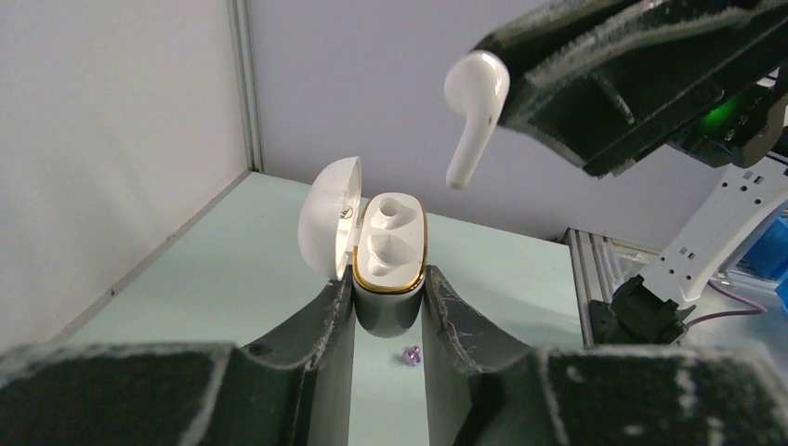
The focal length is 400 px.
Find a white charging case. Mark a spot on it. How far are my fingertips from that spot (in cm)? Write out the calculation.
Where the fingertips would meet: pixel (392, 274), depth ≈ 14.9 cm
White charging case: pixel (381, 242), depth ≈ 13.1 cm
Forward = object depth - fingertip depth = 13.1 - 14.9 = -1.8 cm
Right of the fingertips ≈ -0.3 cm
Down from the fingertips ≈ -1.3 cm
Distance = sqrt(forward^2 + right^2 + down^2) = sqrt((-1.8)^2 + (-0.3)^2 + (-1.3)^2) = 2.2 cm
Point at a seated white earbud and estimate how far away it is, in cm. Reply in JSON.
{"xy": [477, 78], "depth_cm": 9.3}
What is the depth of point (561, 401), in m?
0.033
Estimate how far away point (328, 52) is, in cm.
76.7
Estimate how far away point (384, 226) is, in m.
0.138
